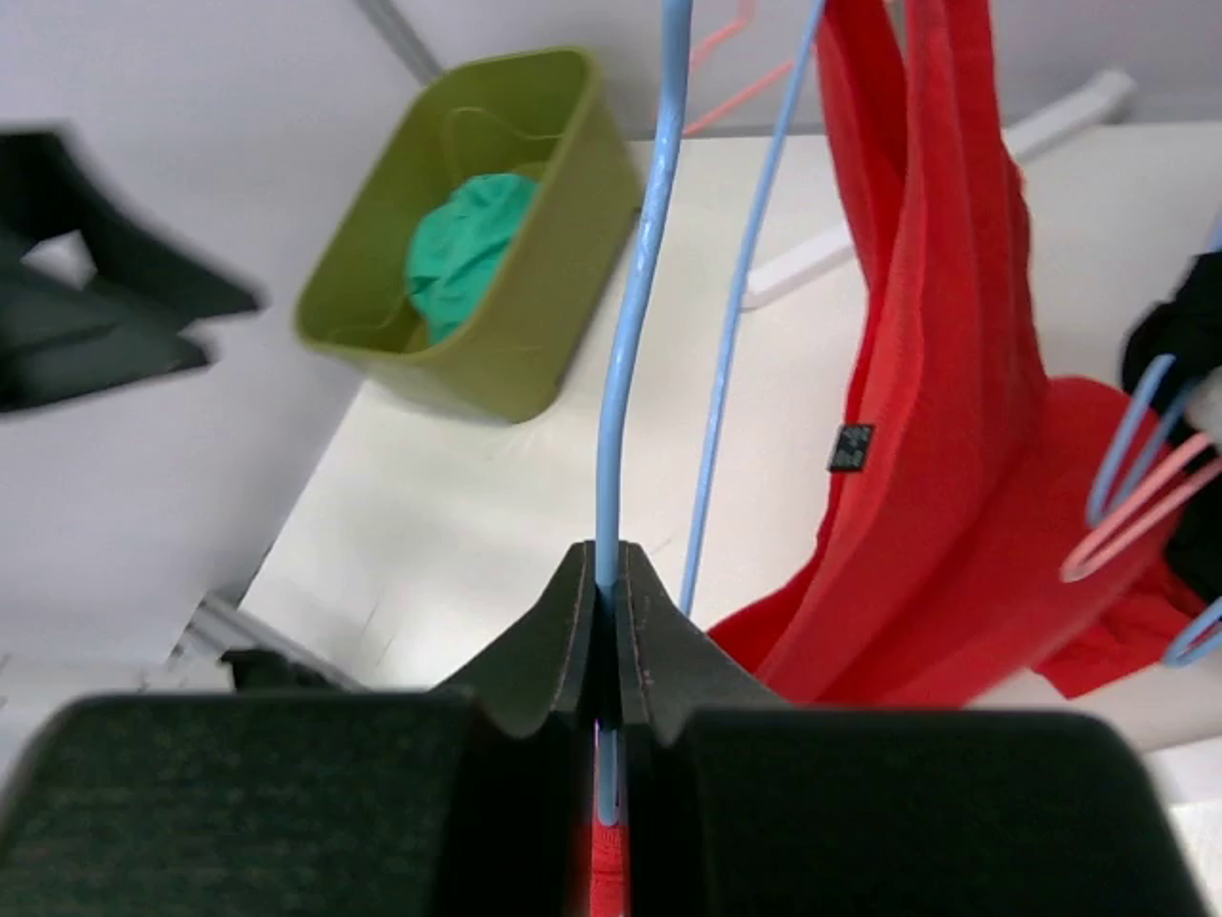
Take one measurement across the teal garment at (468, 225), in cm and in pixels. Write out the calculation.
Actual span ≈ 17.7 cm
Endpoints: (421, 316), (495, 174)
Span in the image = √((495 − 421)² + (316 − 174)²) = 160 px
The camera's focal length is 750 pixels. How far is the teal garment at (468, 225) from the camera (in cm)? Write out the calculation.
Distance = focal length × actual span / span in the image = 750 × 17.7 / 160 = 83.0 cm
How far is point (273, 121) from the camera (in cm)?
86.0
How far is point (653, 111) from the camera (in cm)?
90.4
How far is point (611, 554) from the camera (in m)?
0.127
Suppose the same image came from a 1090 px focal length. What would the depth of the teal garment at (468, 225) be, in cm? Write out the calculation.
Distance = focal length × actual span / span in the image = 1090 × 17.7 / 160 = 120.6 cm
